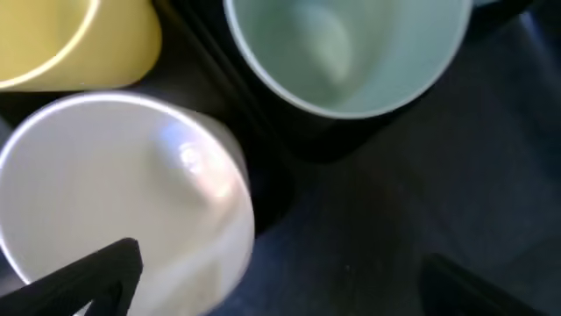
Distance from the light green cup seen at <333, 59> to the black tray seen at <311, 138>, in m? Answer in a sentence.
The 3D distance between the black tray seen at <311, 138> and the light green cup seen at <333, 59> comes to 0.046m.
